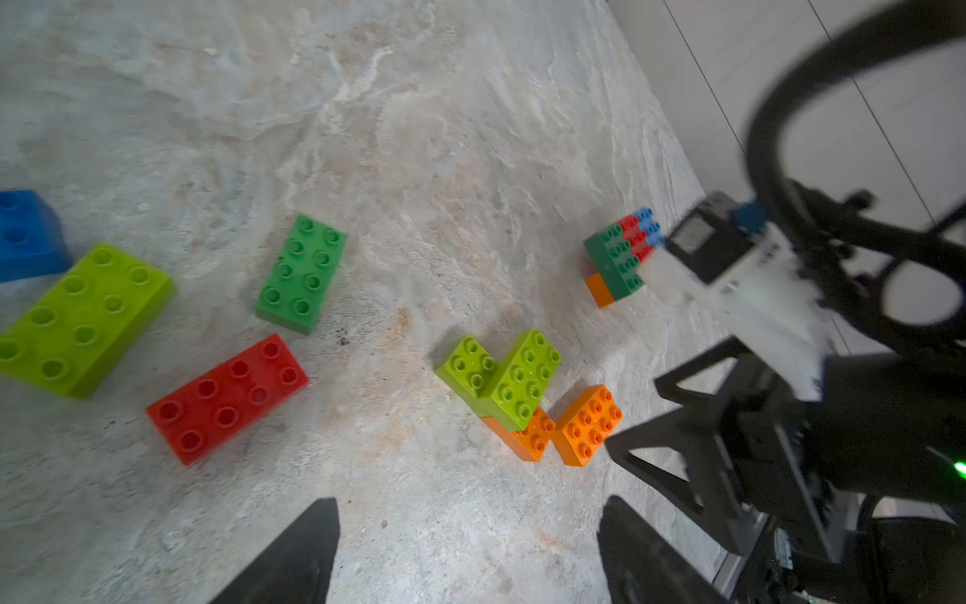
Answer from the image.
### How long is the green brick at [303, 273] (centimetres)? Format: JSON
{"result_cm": 6.4}

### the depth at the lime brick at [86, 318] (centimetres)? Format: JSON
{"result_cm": 15.1}

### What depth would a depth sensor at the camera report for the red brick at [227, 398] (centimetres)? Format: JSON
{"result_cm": 16.7}

